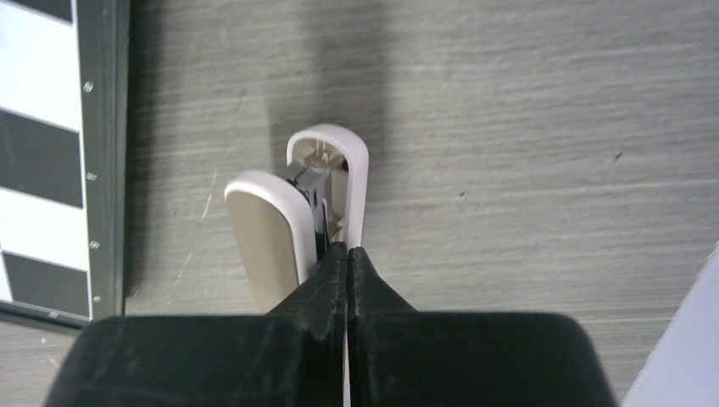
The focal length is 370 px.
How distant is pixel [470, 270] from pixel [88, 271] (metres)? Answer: 0.182
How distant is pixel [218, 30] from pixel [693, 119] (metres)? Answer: 0.181
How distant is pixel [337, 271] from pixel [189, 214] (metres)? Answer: 0.096
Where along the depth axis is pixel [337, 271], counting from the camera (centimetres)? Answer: 10.8
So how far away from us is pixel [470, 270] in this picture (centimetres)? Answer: 18.7
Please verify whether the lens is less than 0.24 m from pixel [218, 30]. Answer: Yes
